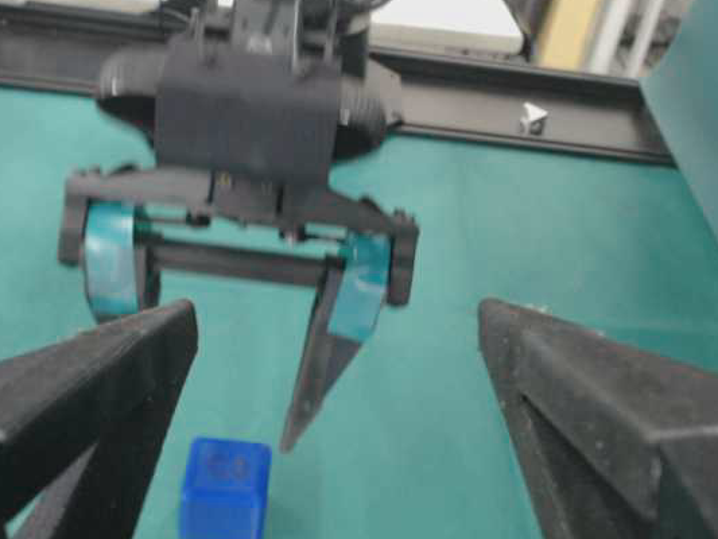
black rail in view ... Yes
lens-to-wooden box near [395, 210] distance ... Wooden box not visible
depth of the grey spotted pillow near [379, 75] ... Not found
